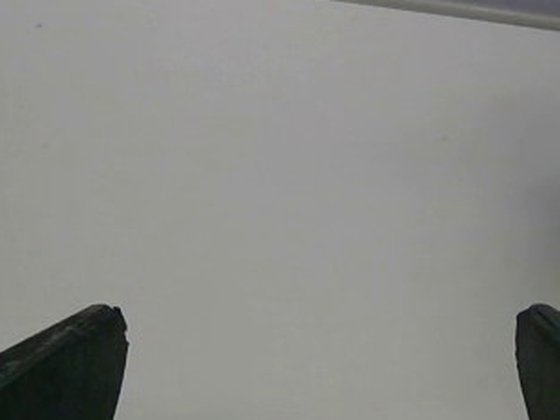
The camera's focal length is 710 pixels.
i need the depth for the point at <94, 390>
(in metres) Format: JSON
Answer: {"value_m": 0.136}
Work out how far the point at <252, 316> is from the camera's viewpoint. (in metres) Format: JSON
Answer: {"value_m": 0.485}
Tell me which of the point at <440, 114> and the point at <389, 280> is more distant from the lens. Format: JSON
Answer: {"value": "point at <440, 114>"}
